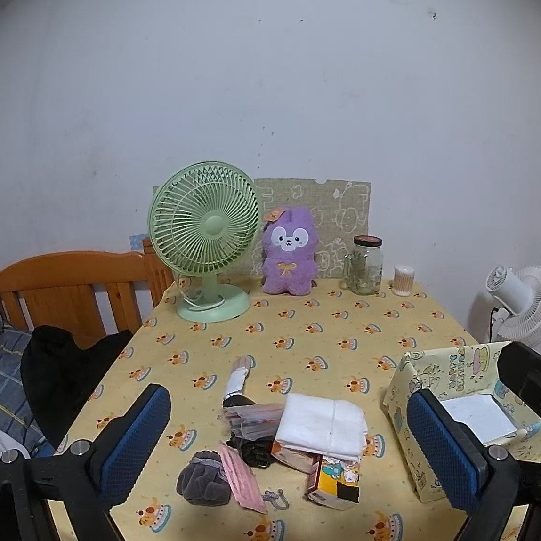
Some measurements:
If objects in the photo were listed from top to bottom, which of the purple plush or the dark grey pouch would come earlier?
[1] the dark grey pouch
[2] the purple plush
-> [2]
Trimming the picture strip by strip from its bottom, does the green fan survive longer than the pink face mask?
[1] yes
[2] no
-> [1]
